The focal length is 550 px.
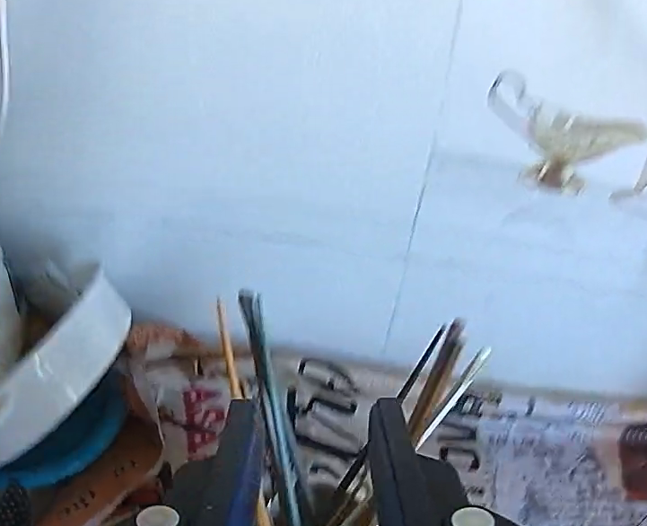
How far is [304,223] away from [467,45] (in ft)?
0.604

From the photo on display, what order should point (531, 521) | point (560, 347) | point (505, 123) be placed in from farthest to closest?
point (560, 347)
point (531, 521)
point (505, 123)

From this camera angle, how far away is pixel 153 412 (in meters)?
0.406

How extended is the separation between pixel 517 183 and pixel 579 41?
0.119 metres

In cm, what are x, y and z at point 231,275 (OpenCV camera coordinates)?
(-7.8, 1.0, 46.6)

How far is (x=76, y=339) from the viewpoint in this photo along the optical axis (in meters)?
0.332

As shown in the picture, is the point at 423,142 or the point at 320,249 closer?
the point at 423,142

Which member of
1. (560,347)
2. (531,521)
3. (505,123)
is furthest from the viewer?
(560,347)

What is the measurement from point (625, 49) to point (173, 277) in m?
0.410

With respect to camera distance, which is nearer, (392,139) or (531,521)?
(392,139)

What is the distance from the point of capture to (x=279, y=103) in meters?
0.382

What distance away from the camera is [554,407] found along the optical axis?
47.8 centimetres

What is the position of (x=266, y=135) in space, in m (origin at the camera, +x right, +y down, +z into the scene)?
(-0.041, -0.093, 0.396)

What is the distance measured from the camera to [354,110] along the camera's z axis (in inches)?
14.97

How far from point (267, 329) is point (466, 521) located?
424 millimetres

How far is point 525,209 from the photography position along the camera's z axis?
410mm

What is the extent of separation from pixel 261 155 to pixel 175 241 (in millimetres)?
109

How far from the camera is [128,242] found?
17.92 inches

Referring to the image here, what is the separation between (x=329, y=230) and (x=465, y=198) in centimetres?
10.9

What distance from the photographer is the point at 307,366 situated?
46.9cm

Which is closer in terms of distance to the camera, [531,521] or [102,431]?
[102,431]

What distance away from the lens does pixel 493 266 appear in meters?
0.441

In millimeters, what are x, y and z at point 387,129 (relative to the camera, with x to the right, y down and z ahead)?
(46, -96, 387)
